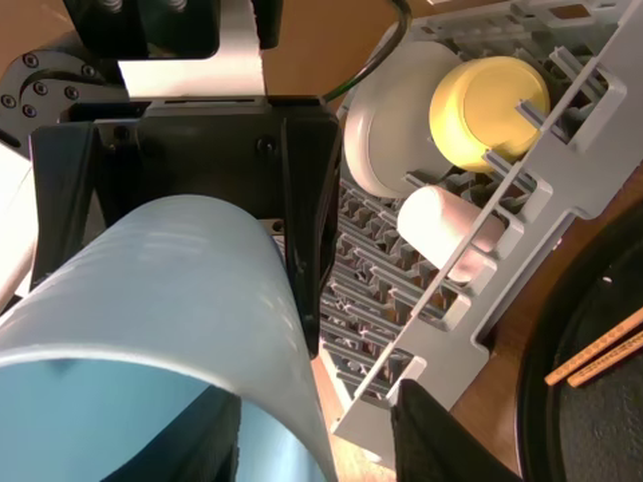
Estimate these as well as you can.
### Tell me how far into the scene pixel [500, 447] sits, measured from the camera. Use m. Answer in JSON.
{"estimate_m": 0.380}

### Tell me how far into the scene pixel [141, 438] sits, measured from the camera. Use m. Answer in JSON.
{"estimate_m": 0.123}

### Tell me how far into the scene pixel [237, 379] sits, measured from the camera. Use m. Answer in JSON.
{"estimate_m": 0.074}

### Tell me how far into the scene pixel [150, 170] sits, measured from the camera. Use m. Answer in JSON.
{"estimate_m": 0.158}

### Tell me how far into the scene pixel [312, 64] sits, measured from the camera. Use m. Answer in JSON.
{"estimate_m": 0.803}

### Tell me how far into the scene pixel [115, 201] sits, measured from the camera. Use m. Answer in JSON.
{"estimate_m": 0.157}

### Tell me the distance from the camera to pixel [385, 222]. Use m. Answer in JSON.
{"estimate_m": 0.644}

### From pixel [385, 222], how far is pixel [500, 447] (m)? Answer in JSON.
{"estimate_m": 0.342}

